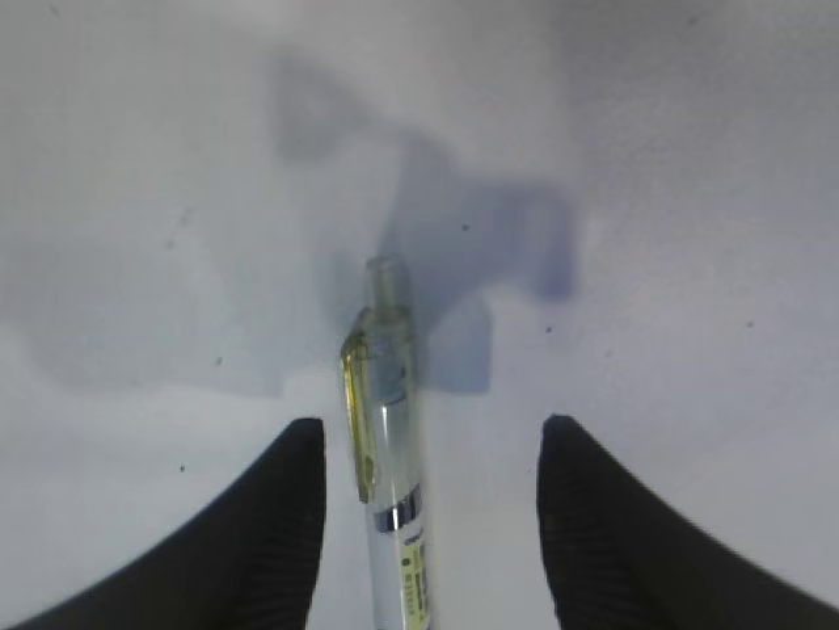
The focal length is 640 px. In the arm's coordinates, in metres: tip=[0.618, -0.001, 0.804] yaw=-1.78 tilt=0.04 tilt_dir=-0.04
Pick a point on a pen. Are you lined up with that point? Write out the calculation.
Pen: pixel (390, 448)
Spot straight below the gripper: (431, 397)
Gap right in the picture ≈ -0.009 m
Gap up in the picture ≈ -0.008 m
Picture right, in the arm's axes = (cos(yaw), sin(yaw)) = (cos(-1.78), sin(-1.78)) = (-0.208, -0.978)
Picture up, in the arm's axes = (-sin(yaw), cos(yaw)) = (0.978, -0.208)
Move = gap right * picture right + gap up * picture up = -0.009 * (-0.208, -0.978) + (-0.008) * (0.978, -0.208) = (-0.006, 0.010) m
Goal = tip + move = (0.618, -0.001) + (-0.006, 0.010) = (0.612, 0.009) m
Distance to move = sqrt((-0.006)^2 + 0.010^2) = 0.012 m
Lined up (within 0.02 m)? 0.012 < 0.02, so yes
